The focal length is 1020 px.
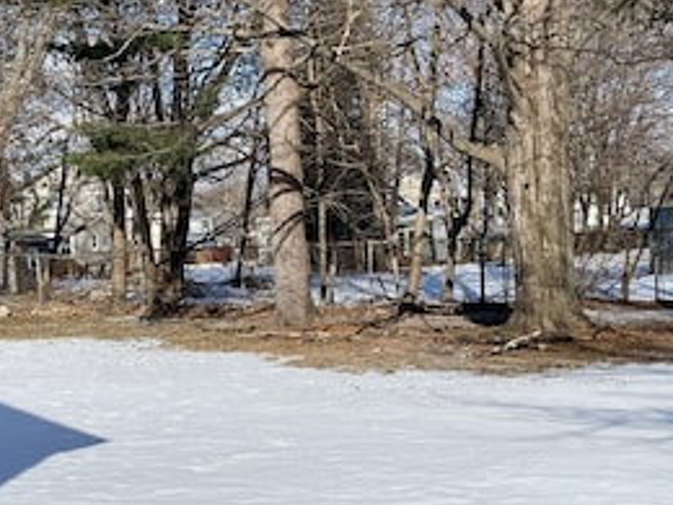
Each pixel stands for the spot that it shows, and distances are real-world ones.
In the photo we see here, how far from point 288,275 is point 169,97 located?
10.0 metres

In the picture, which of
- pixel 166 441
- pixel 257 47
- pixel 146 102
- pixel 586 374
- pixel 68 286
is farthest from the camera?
pixel 68 286

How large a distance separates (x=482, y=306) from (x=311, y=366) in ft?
23.4

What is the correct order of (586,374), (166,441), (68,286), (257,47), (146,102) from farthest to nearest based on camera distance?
(68,286) > (146,102) > (257,47) > (586,374) > (166,441)

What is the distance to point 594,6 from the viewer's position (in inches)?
576

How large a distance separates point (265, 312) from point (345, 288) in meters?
7.94

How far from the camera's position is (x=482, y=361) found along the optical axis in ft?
36.9

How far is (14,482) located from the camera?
6.08m

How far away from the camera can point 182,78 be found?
2123cm

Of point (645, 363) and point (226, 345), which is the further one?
point (226, 345)

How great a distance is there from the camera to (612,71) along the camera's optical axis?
2687cm

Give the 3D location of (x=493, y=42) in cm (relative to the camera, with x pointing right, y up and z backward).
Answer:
(177, 233, -1199)

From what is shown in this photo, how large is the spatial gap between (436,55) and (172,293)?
1004 centimetres

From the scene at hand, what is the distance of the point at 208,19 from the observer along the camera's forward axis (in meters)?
14.5

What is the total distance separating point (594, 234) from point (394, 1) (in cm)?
1126

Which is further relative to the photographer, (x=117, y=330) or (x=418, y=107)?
(x=117, y=330)

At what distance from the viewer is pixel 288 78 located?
52.3ft

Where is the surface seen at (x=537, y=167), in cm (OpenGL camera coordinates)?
(236, 98, -1228)

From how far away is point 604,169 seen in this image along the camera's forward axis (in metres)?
30.7

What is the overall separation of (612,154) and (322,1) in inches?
808

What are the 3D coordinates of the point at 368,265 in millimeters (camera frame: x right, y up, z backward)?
(1056, -472, -33749)

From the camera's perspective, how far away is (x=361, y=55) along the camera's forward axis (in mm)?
15642

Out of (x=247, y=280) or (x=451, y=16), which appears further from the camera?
(x=247, y=280)
